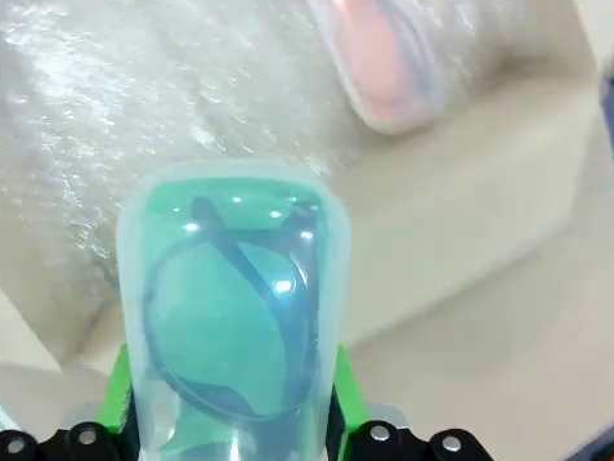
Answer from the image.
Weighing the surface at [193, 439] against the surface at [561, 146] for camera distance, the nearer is the surface at [193, 439].
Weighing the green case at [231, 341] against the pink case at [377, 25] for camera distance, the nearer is the green case.
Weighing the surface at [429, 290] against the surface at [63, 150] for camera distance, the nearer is the surface at [63, 150].
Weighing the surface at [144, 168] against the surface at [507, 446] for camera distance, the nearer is the surface at [144, 168].
